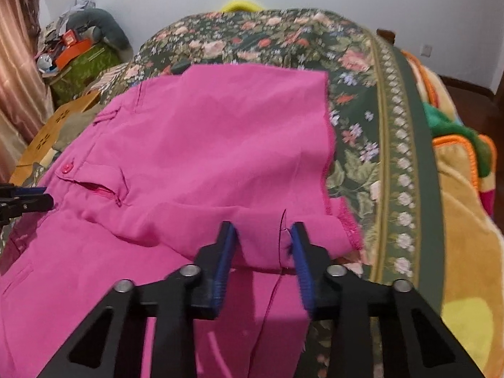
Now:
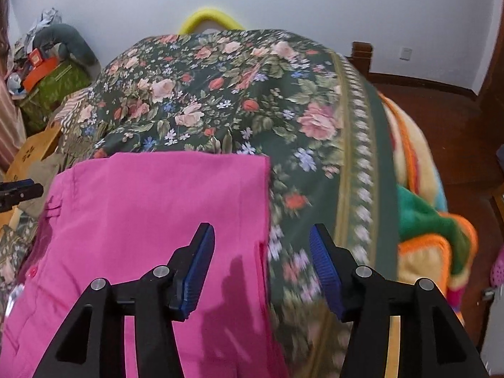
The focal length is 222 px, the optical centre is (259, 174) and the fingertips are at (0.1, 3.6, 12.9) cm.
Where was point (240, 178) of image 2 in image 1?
[303, 80]
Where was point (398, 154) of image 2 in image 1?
[420, 85]
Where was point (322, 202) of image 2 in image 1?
[365, 98]
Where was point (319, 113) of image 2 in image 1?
[354, 56]
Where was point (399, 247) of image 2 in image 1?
[432, 140]
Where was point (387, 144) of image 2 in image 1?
[410, 78]
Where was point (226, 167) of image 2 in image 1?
[291, 74]
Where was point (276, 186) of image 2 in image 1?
[328, 92]
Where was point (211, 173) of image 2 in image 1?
[279, 80]
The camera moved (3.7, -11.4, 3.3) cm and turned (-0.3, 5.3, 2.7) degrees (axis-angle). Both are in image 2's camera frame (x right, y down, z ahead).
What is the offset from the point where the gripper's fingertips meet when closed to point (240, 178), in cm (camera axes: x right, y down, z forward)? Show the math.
Match in image 1: (303, 80)
Lens distortion: too large to triangulate
Depth by eye ≈ 19.5 cm
Right of the camera = (x - centre x) · depth / focal length = (240 - 259) · 19.5 / 222 = -1.7 cm
Down from the camera = (y - centre y) · depth / focal length = (178 - 174) · 19.5 / 222 = 0.4 cm
Offset = (right, down, depth) - fingertips = (-1.7, 0.4, 19.5) - (0.1, 3.6, 12.9) = (-1.8, -3.2, 6.6) cm
Is that point where the fingertips would close? no
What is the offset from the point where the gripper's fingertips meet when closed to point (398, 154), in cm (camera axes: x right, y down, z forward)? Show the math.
Match in image 1: (420, 85)
Lens distortion: too large to triangulate
Depth by eye ≈ 21.4 cm
Right of the camera ≈ 15.6 cm
Down from the camera ≈ -2.3 cm
Offset = (right, down, depth) - fingertips = (15.6, -2.3, 21.4) - (0.1, 3.6, 12.9) = (15.5, -5.9, 8.5) cm
Is that point where the fingertips would close? no
